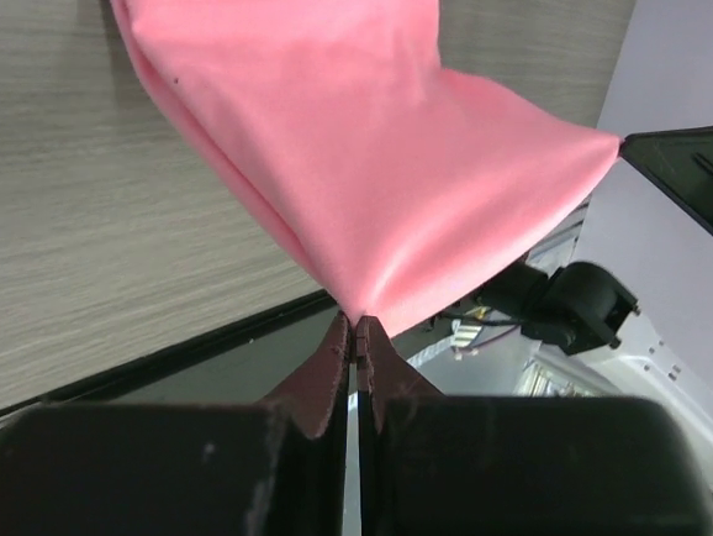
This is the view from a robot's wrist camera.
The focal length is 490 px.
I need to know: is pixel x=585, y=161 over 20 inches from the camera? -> Nope
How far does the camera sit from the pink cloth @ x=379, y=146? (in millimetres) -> About 213 millimetres
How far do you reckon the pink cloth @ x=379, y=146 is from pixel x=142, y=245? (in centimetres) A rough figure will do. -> About 13 centimetres
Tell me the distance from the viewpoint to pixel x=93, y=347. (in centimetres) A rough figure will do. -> About 25 centimetres
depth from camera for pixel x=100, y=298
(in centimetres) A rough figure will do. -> About 24 centimetres
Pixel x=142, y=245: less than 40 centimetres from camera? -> Yep
